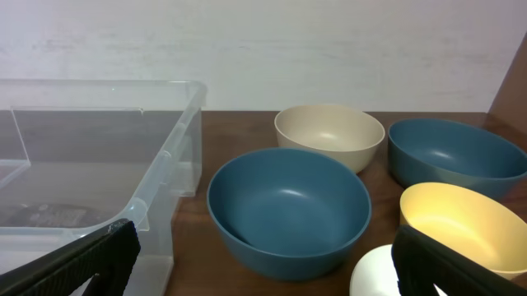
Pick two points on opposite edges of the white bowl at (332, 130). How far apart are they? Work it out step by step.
Physical size ≈ 16.0 cm
Edges: (278, 114), (376, 148)
Size in the image = √((376 - 278)² + (148 - 114)²) = 104 px
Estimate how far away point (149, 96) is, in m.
0.360
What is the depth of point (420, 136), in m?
0.435
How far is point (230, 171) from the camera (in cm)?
31.8
